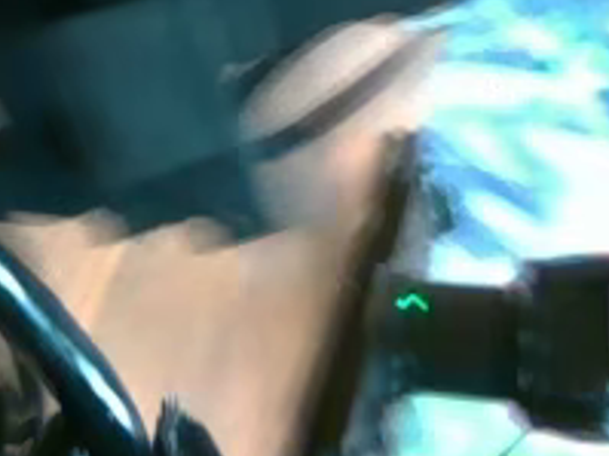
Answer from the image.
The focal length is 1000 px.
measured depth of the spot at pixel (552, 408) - 50.7 centimetres
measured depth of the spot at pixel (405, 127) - 62.5 centimetres
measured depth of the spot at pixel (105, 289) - 30.8 centimetres
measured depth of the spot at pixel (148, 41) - 12.8 centimetres
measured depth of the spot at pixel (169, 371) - 35.2 centimetres
